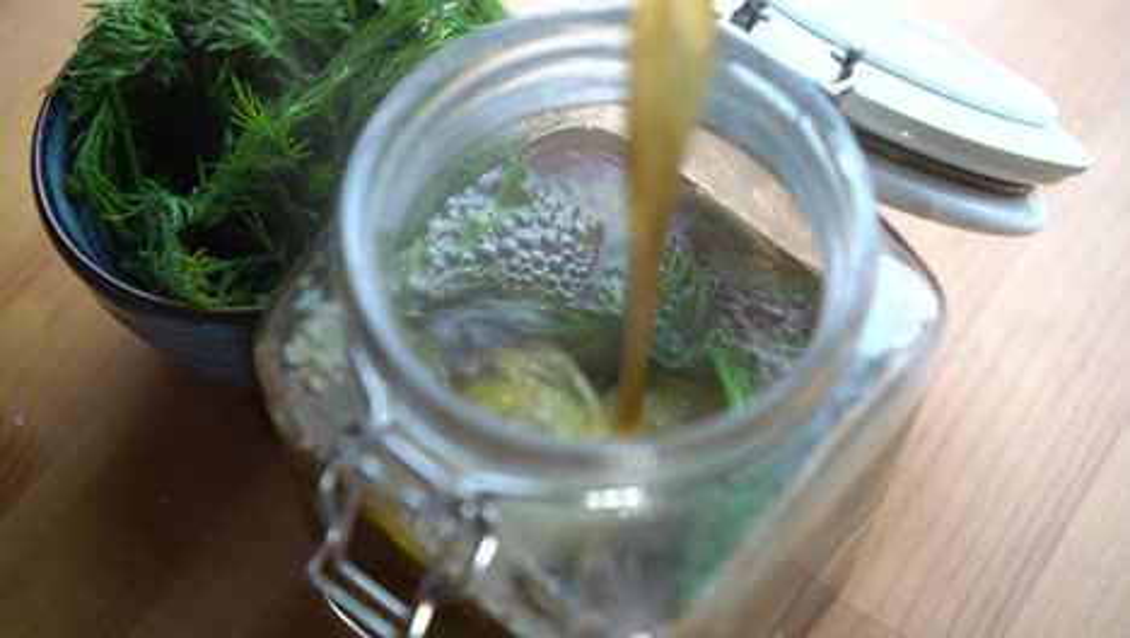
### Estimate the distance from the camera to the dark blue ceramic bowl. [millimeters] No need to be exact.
321

